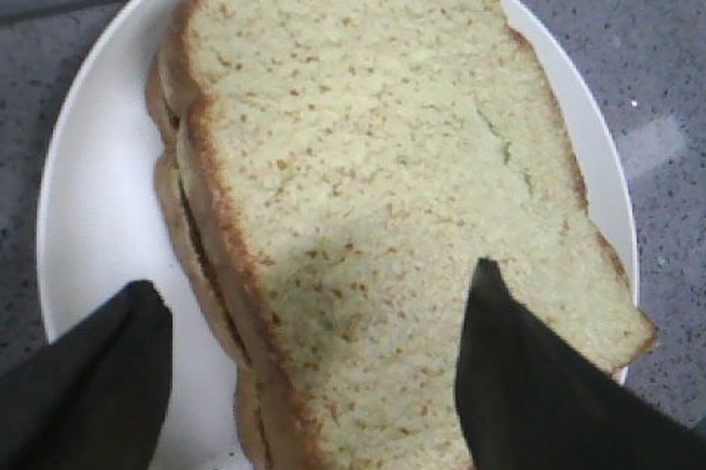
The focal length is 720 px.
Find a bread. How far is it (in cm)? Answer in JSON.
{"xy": [357, 117], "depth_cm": 18.3}
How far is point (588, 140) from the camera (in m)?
0.246
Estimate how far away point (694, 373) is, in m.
0.270
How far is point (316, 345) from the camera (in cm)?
16.6
